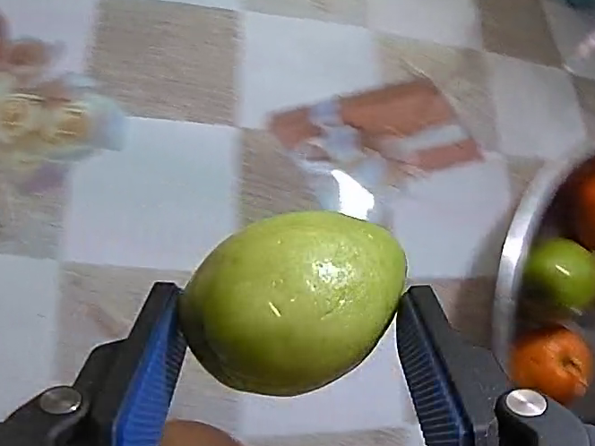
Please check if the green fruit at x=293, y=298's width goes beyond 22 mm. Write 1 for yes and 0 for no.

1

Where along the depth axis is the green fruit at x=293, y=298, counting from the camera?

102 mm

